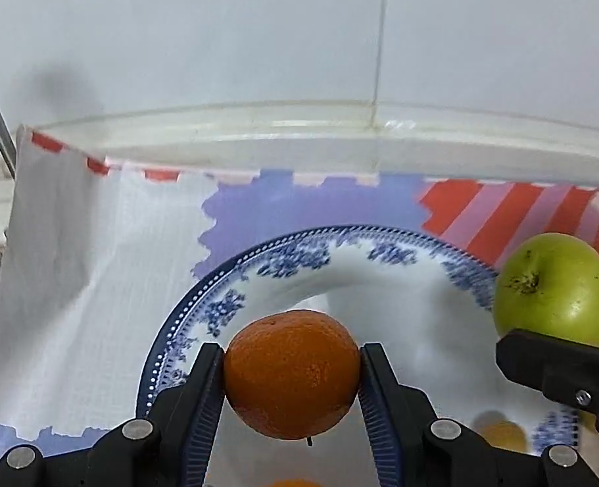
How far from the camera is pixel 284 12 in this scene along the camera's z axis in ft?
0.73

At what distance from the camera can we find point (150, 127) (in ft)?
0.90

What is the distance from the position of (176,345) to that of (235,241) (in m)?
0.09

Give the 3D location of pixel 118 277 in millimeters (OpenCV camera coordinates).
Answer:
(-117, 22, 243)

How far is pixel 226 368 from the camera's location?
0.360ft

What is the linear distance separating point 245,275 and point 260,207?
0.06 metres

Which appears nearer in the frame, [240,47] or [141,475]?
[141,475]

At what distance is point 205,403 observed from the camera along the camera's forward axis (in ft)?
0.30

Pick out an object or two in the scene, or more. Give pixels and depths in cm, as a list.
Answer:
- blue-patterned plate [295,251]: 23.8 cm

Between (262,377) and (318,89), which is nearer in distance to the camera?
(262,377)

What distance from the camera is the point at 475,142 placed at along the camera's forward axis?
0.28 m

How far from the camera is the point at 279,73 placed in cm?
25.5

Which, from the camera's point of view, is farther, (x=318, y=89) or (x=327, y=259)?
(x=318, y=89)

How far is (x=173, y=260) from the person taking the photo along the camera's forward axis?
0.25 m

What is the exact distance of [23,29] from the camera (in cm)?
20.9

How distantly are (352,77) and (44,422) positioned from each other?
28.6 centimetres

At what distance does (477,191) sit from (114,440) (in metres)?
0.29

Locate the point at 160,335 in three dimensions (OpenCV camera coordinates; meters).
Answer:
(-0.070, 0.046, 0.192)
